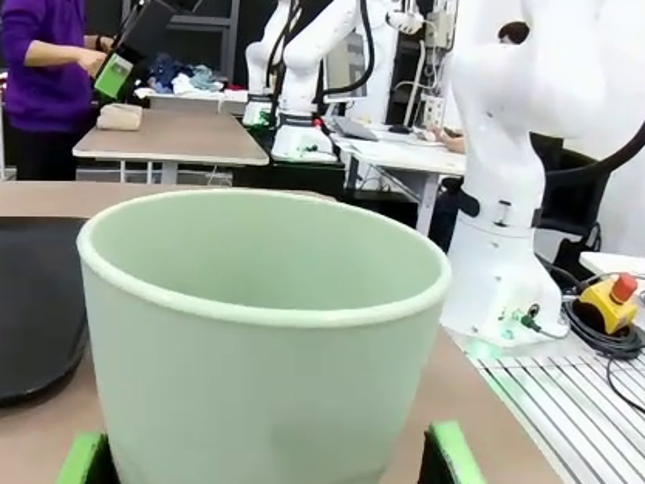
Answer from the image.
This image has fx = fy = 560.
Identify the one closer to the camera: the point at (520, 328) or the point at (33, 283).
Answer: point at (33, 283)
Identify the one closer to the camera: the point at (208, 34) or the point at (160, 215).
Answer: point at (160, 215)
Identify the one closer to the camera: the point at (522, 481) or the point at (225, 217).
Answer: point at (225, 217)
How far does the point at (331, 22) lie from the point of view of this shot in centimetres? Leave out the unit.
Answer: 173.3
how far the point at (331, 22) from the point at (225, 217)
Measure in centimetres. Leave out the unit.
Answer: 172.7
